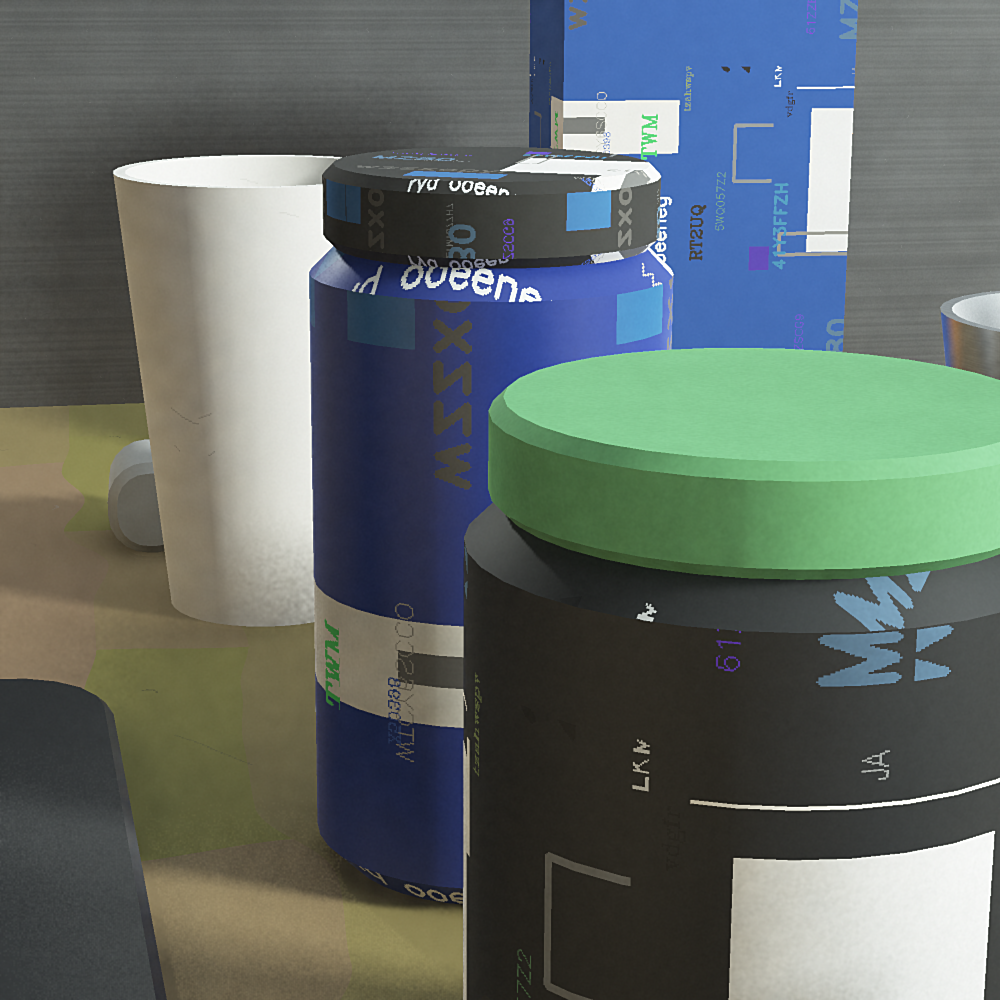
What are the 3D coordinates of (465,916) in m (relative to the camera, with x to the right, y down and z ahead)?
(-0.005, 0.059, 0.326)

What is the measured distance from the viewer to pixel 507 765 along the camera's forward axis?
0.302 meters

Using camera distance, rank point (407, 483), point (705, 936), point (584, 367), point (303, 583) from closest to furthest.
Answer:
point (705, 936) → point (584, 367) → point (407, 483) → point (303, 583)

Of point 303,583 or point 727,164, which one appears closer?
point 303,583

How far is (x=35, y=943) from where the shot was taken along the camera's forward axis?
1.277 ft

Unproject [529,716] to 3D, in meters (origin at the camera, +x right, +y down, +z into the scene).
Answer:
(0.004, 0.028, 0.296)

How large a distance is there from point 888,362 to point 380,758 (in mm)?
135

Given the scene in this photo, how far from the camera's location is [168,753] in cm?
50.4

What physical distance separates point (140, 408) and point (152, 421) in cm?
25.9

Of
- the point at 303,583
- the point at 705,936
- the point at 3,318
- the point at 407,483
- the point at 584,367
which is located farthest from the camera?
the point at 3,318

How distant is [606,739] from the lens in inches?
11.31

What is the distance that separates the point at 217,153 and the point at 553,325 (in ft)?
1.872

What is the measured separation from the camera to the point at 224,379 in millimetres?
570

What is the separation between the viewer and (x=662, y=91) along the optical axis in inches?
29.79

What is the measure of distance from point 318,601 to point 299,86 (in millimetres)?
545

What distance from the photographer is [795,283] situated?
78.0 cm

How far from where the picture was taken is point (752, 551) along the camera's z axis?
0.278 m

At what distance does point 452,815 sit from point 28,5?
23.01 inches

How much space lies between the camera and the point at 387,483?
407 millimetres

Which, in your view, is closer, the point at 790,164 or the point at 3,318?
the point at 790,164

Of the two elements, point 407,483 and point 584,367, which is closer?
point 584,367

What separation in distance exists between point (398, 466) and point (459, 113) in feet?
1.879

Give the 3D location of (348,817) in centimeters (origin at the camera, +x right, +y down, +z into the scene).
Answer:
(-2.9, 6.0, 43.1)
